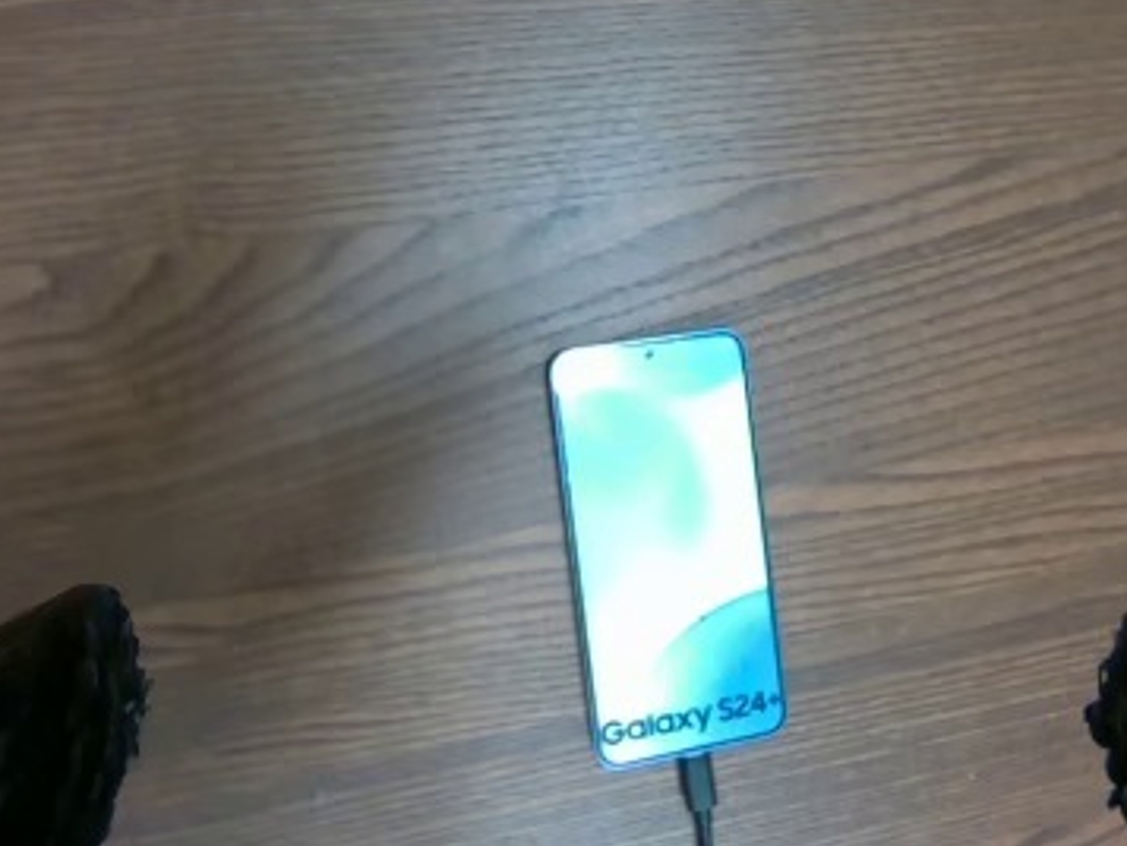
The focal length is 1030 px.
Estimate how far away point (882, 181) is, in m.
0.420
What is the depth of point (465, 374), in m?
0.383
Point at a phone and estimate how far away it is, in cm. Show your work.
Position in the image: (683, 670)
Endpoints: (644, 338), (692, 751)
Apparent size = √((692 - 644)² + (751 - 338)²) = 416 px
True size ≈ 15.9 cm
Distance = focal length × true size / apparent size = 1030 × 15.9 / 416 = 39.4 cm
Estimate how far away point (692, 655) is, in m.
0.390
